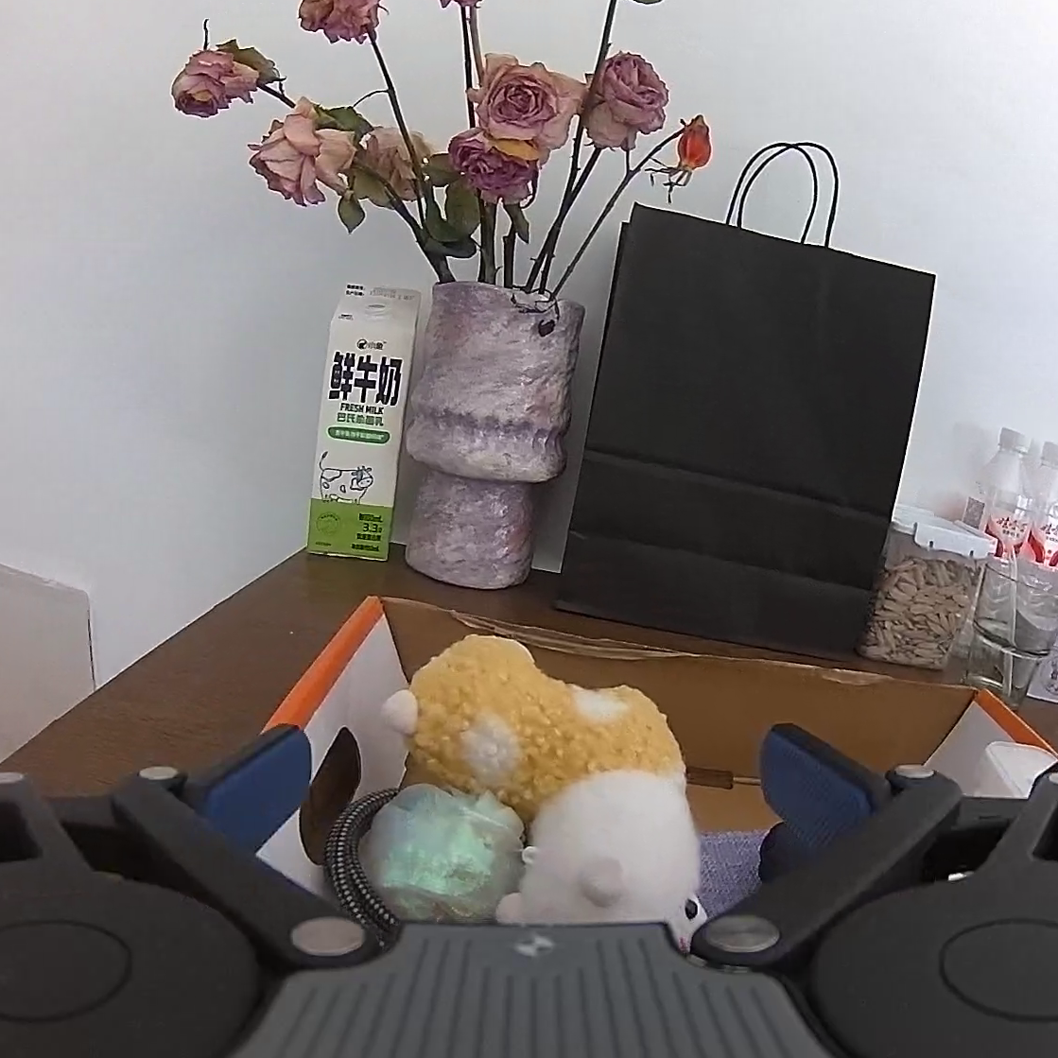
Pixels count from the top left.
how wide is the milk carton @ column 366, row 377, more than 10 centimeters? no
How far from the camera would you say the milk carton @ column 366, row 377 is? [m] 0.550 meters
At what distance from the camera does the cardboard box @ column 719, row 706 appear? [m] 0.332 meters
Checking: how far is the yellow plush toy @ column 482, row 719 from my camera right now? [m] 0.226 meters
